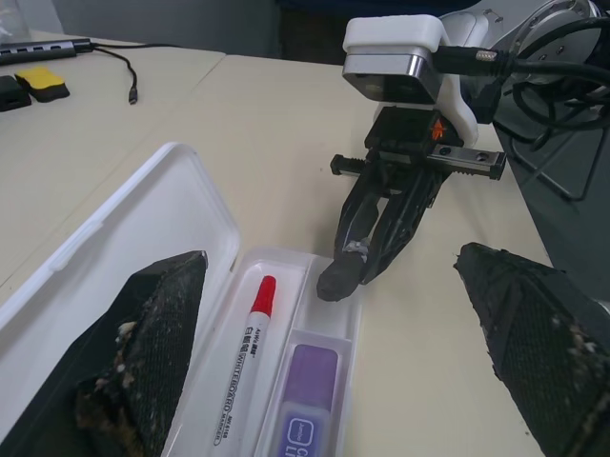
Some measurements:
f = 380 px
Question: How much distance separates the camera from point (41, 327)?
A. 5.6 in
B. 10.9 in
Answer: A

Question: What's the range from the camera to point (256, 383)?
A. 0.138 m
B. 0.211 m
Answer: B

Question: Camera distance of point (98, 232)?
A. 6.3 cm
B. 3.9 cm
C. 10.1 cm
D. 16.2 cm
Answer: D

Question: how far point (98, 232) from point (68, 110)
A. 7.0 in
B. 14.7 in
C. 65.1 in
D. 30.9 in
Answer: B

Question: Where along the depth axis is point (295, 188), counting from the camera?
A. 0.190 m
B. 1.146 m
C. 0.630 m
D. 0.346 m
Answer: D

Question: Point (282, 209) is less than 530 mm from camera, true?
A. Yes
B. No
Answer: A

